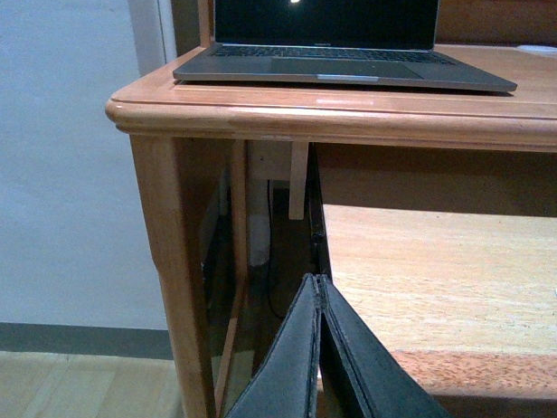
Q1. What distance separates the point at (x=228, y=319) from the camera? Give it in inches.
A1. Depth: 40.7 in.

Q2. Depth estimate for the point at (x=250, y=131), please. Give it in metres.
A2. Maybe 0.269 m.

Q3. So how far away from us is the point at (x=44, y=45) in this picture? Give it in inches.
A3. It's 20.9 in away.

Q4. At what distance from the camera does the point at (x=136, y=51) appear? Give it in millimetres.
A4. Somewhere near 536 mm.

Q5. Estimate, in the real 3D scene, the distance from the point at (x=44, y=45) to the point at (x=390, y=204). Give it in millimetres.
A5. They're about 546 mm apart.

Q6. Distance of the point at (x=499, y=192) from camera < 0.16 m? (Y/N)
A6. N

